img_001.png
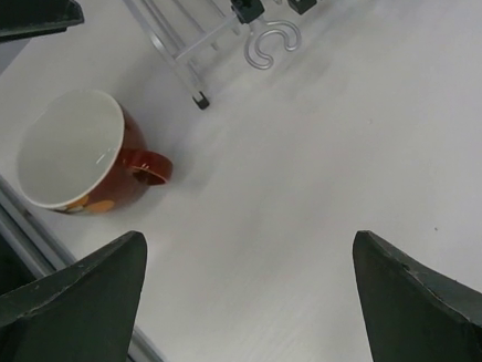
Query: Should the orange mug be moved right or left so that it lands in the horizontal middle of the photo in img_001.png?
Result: Right.
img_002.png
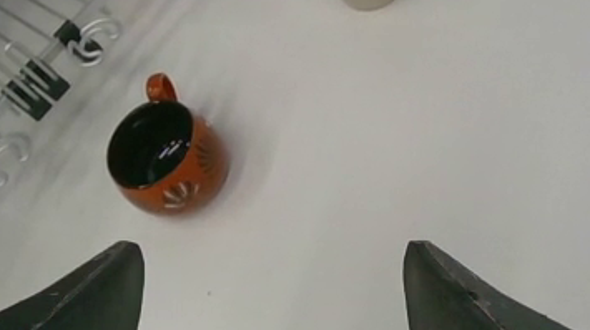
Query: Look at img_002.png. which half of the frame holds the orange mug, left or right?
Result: Left.
